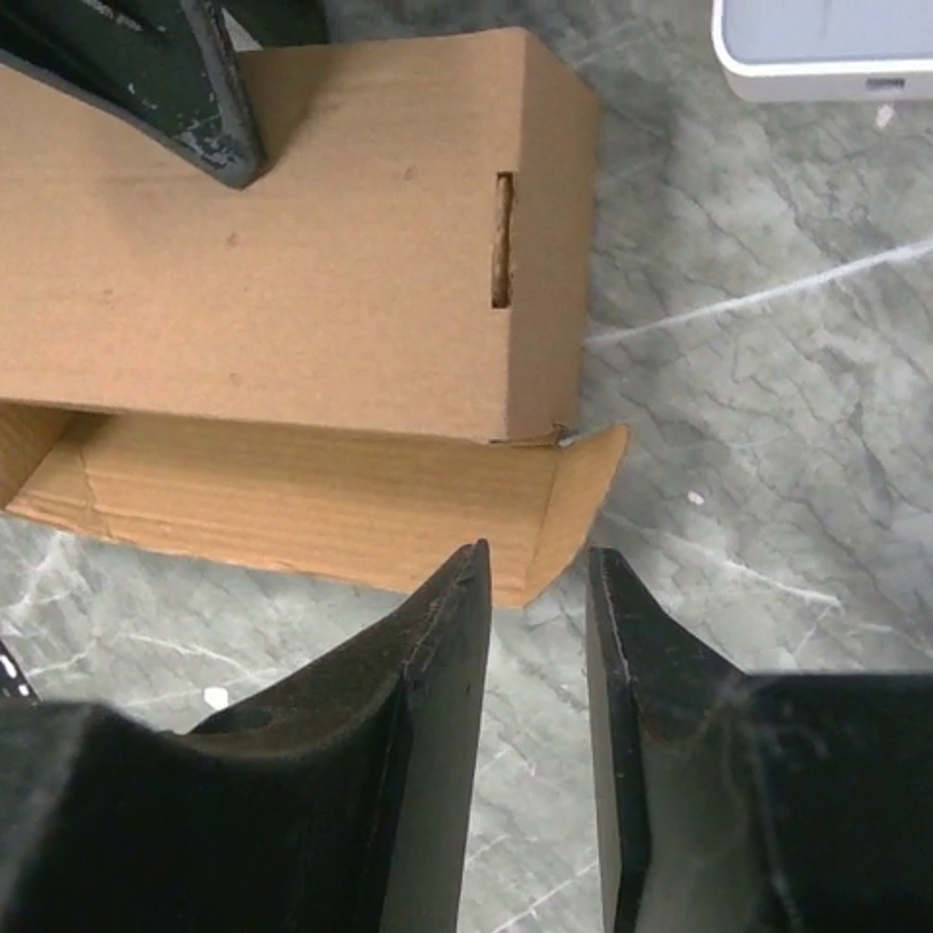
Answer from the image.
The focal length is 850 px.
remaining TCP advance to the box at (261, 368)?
0.070 m or so.

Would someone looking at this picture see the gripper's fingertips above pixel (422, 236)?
No.

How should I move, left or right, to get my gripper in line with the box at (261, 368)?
My answer: left.

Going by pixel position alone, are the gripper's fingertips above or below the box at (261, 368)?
The gripper's fingertips appear below the box at (261, 368) in the shot.

